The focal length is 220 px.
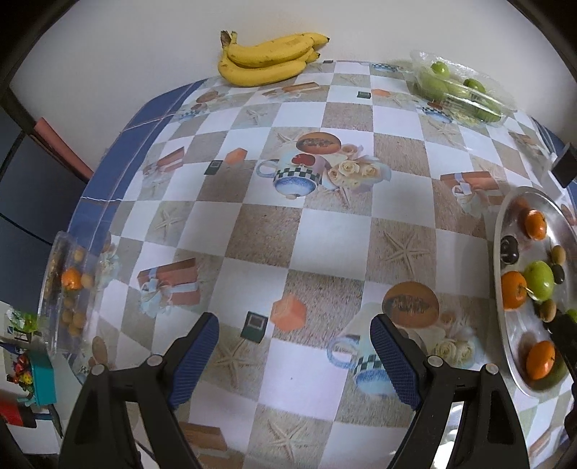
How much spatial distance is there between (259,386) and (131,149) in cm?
51.6

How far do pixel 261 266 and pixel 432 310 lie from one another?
16.0 centimetres

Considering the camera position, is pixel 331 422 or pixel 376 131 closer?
pixel 331 422

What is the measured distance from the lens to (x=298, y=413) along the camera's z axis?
0.497 feet

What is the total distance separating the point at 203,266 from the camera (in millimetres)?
215

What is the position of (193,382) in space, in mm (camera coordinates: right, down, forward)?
(-42, 54, 75)

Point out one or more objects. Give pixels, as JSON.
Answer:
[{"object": "clear pack", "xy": [68, 284]}]

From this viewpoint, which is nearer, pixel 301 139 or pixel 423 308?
pixel 423 308

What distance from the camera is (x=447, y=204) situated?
18.7 centimetres

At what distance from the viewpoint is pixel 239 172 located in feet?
0.813

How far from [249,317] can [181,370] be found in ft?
0.394

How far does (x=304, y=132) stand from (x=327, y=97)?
0.311 ft

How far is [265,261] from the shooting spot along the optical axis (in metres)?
0.204

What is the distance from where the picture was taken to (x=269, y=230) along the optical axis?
21.5 centimetres

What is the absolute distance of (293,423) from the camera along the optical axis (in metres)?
0.149

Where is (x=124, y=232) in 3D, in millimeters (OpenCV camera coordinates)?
(-254, -32, 263)

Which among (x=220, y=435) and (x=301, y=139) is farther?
(x=301, y=139)

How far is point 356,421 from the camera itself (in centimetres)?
14.0
